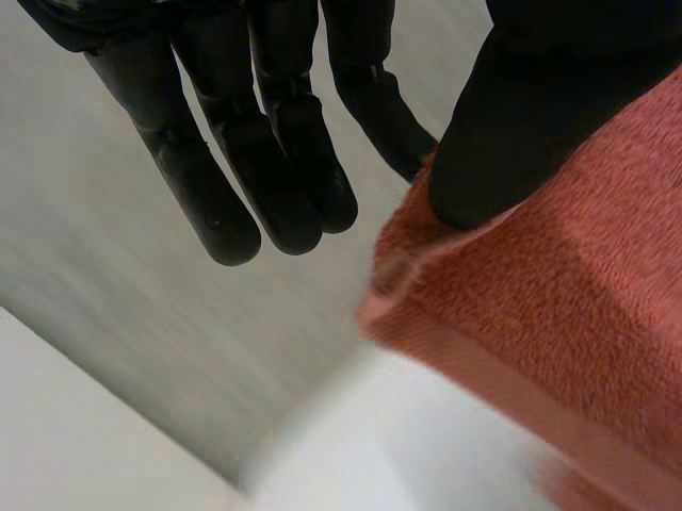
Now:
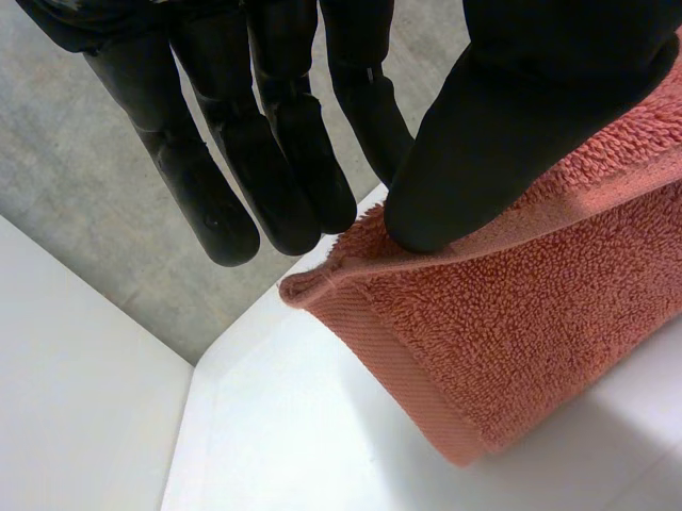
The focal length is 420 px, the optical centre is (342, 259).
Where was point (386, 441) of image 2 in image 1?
out of view
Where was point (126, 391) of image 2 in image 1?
out of view
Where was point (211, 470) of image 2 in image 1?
out of view
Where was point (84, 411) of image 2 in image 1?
out of view
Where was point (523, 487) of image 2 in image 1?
out of view
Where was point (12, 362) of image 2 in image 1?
out of view
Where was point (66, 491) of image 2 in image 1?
out of view
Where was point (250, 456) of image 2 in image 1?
out of view
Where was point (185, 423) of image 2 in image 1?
out of view
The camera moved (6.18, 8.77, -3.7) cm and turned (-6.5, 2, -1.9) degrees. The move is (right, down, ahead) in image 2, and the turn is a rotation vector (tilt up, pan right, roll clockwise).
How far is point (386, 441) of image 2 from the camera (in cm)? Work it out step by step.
Match in image 1: out of view, so can't triangulate
Depth by eye ≈ 23.6 cm
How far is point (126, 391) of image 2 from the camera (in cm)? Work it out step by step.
Match in image 1: out of view, so can't triangulate
Depth by eye ≈ 48.1 cm
